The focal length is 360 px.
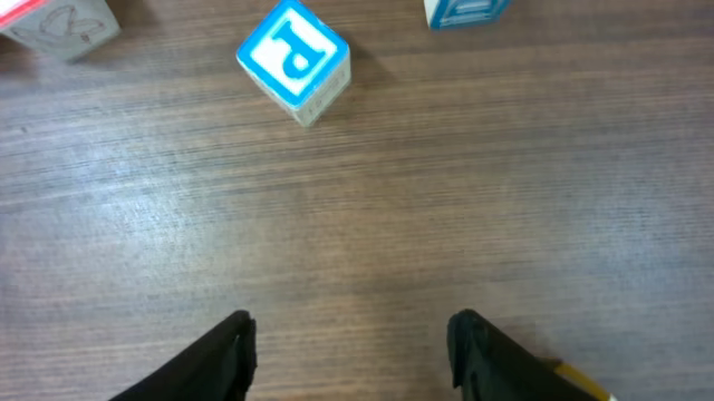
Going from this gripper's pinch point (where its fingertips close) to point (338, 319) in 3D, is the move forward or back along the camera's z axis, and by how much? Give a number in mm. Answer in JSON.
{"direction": "forward", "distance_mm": 60}

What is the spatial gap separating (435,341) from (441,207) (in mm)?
58

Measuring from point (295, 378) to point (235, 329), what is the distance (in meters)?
0.088

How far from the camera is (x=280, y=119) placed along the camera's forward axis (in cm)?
15.7

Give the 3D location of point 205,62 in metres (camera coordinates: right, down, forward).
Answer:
(-0.067, -0.061, 0.158)

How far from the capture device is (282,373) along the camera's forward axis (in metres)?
0.156

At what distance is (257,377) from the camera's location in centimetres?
15.6

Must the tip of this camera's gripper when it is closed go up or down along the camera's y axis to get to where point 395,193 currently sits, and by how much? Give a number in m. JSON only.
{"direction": "up", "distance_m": 0.037}

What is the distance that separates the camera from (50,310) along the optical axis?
15.7 cm

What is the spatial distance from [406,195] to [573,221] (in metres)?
0.073

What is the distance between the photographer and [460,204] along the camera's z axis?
0.156 m

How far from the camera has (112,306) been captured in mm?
157

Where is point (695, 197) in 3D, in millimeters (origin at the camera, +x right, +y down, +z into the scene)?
(146, -2, 155)

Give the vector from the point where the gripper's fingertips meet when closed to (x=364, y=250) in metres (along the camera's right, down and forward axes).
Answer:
(0.004, -0.013, 0.061)

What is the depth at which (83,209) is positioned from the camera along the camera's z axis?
0.157 m

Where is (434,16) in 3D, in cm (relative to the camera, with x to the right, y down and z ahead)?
(3.1, -7.5, 14.6)

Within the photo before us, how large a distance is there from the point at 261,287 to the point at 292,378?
0.041 meters

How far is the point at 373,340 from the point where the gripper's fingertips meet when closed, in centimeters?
6.6

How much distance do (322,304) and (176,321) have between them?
64mm

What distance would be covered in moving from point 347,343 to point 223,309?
0.182ft

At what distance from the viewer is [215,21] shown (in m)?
0.158

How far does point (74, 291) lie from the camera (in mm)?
157
